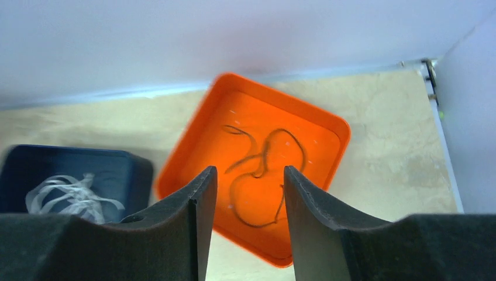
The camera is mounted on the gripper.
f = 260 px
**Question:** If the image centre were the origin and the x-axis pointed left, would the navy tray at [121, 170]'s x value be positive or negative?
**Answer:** Positive.

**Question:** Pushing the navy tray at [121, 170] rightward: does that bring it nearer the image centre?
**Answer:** Yes.

